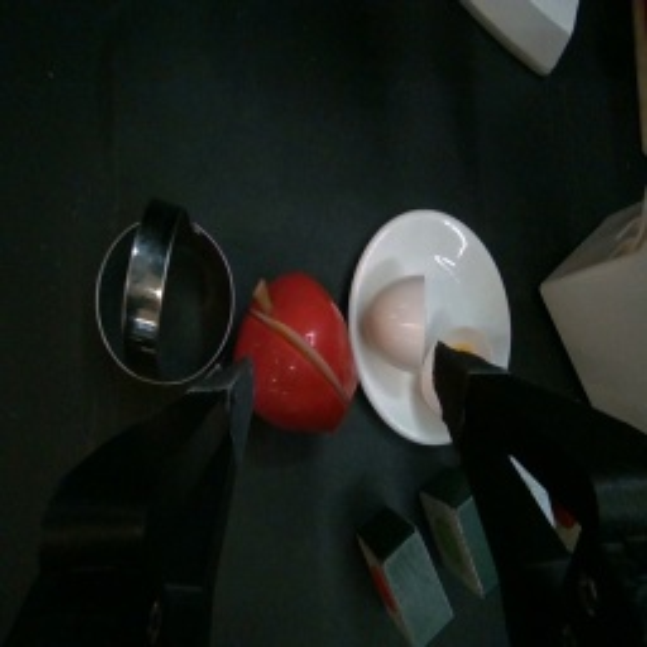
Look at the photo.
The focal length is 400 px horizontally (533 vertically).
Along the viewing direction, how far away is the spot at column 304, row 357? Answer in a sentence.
Measured from the camera, the spot at column 304, row 357 is 17.5 cm away.

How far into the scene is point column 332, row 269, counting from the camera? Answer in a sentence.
Along the camera's viewing axis, point column 332, row 269 is 22.7 cm out.

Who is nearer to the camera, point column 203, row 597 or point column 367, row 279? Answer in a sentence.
Between point column 203, row 597 and point column 367, row 279, the one closer to the camera is point column 203, row 597.

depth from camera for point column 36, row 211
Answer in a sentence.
By my estimate, point column 36, row 211 is 19.7 cm from the camera.

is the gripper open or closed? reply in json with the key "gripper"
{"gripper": "open"}

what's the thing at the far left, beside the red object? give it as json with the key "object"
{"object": "shiny metal ring with a curved band handle"}

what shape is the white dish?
it's an oval.

